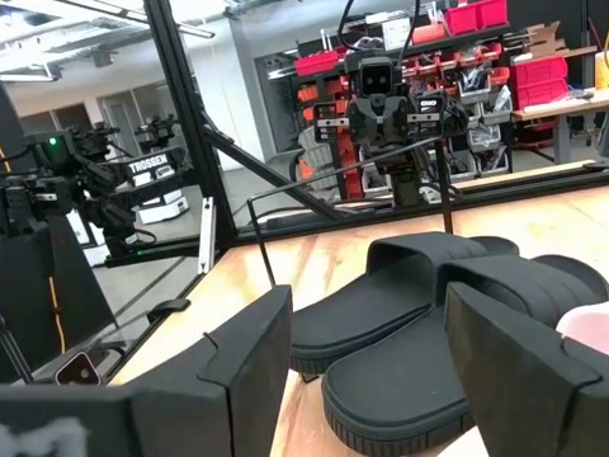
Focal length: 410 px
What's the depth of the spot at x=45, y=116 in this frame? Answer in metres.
About 4.46 meters
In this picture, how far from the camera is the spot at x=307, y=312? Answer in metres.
About 0.34 meters
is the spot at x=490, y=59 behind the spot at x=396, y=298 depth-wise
Yes
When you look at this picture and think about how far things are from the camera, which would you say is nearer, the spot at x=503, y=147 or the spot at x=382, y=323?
The spot at x=382, y=323
